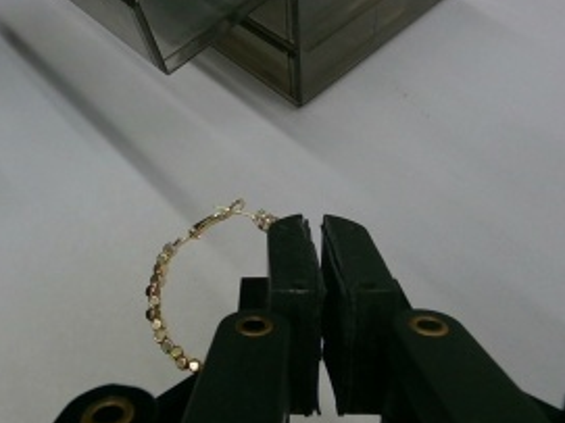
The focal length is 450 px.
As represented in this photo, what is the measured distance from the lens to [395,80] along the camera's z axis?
25.2 cm

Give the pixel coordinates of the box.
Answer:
[269, 13]

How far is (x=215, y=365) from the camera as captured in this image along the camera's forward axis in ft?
0.20

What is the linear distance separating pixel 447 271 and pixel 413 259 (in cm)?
1.4

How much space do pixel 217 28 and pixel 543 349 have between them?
0.571ft

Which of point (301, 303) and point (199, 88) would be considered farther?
point (199, 88)

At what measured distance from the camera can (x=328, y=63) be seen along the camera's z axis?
235 mm

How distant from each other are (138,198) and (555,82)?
22.6 cm

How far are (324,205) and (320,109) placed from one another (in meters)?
0.06

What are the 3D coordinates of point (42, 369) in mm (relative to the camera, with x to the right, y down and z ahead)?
(-97, 64, 179)

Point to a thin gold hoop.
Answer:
[157,286]

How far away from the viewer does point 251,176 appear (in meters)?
0.22

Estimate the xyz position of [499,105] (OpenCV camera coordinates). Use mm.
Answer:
(112, -55, 238)

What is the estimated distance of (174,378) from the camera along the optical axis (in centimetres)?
17.4

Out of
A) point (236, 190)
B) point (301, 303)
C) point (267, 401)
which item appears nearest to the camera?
point (267, 401)

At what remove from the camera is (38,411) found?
171 millimetres

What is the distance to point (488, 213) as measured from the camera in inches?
8.05

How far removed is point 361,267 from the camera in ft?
0.27

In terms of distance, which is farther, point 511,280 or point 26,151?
point 26,151
